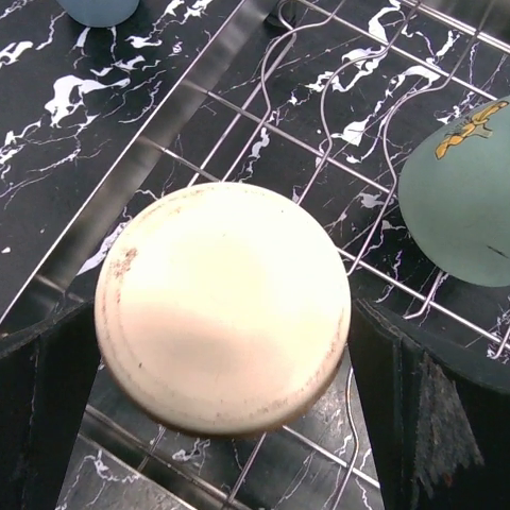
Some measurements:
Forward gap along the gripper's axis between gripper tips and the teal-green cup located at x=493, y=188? 3.8 centimeters.
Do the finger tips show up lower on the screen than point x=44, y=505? No.
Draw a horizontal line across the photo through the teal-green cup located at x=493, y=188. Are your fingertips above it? No.
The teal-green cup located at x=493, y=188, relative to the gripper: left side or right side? Pretty sure it's right.
